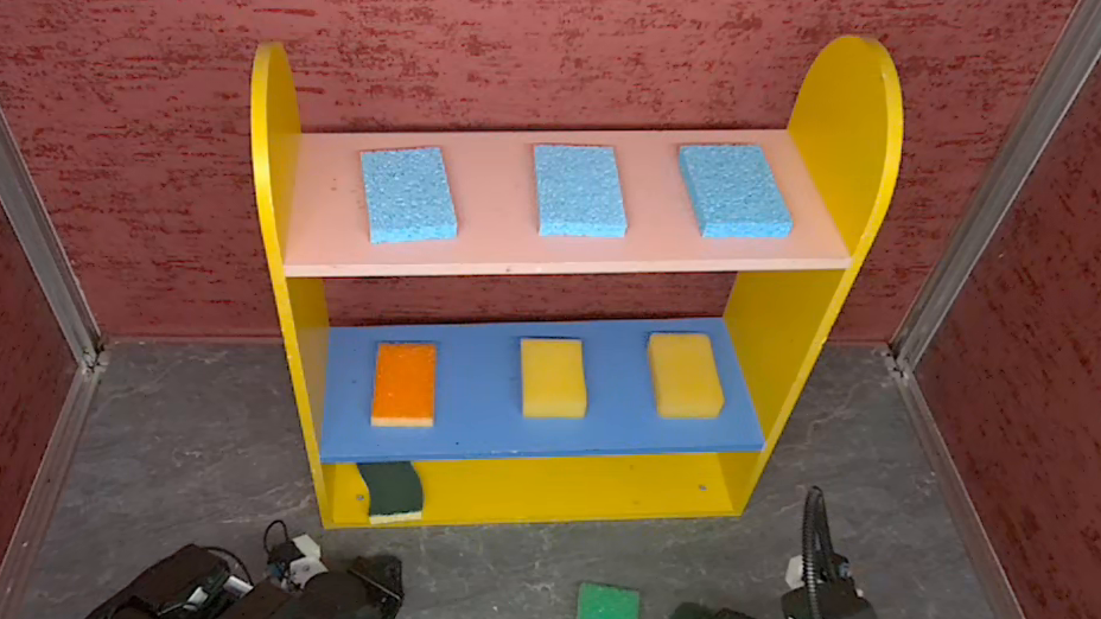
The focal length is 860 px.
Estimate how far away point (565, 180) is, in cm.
78.4
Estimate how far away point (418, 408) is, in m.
0.953
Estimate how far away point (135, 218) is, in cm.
111.3
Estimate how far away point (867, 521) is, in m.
1.054
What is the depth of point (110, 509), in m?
1.069
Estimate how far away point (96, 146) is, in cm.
103.2
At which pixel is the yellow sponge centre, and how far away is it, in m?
(683, 371), 0.984 m
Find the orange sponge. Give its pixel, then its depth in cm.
(406, 375), 98.5 cm
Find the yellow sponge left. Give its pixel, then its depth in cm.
(553, 371), 97.5 cm
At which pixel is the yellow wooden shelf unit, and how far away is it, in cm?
(545, 325), 103.1 cm
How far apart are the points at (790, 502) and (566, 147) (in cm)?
53.8
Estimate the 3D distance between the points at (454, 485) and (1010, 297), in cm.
72.0
